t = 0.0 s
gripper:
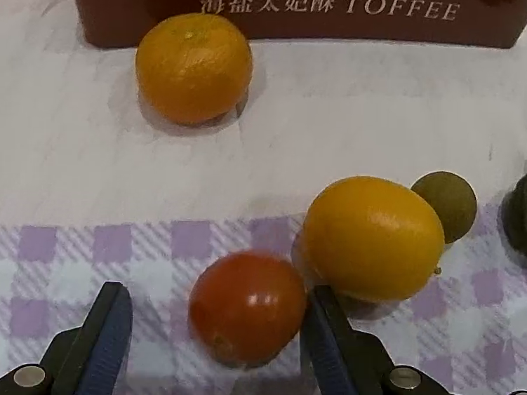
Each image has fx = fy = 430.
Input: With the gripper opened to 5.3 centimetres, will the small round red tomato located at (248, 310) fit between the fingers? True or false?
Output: True.
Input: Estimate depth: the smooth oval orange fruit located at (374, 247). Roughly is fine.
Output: About 10 centimetres.
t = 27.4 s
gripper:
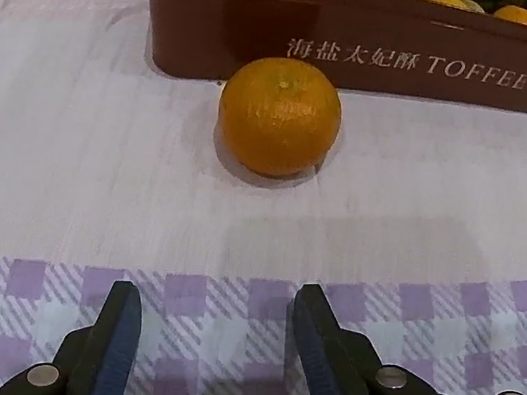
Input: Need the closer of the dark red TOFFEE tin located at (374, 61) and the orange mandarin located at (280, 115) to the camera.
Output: The orange mandarin.
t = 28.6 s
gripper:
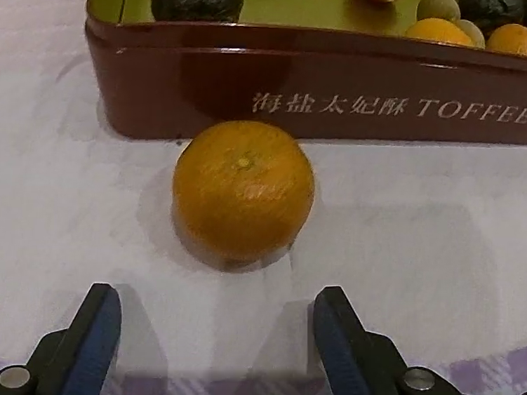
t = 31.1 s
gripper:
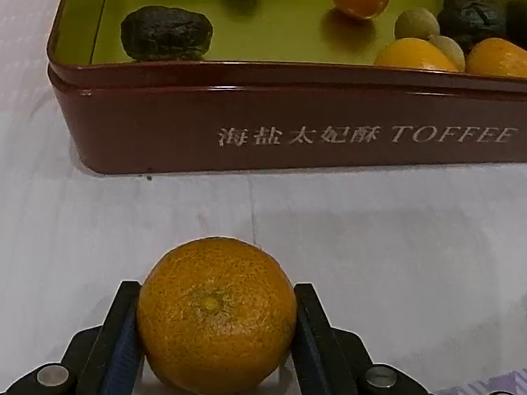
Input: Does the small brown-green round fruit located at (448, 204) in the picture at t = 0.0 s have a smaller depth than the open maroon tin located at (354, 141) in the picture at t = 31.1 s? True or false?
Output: True.
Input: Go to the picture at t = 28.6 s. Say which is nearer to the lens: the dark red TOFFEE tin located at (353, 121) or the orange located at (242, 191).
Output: The orange.
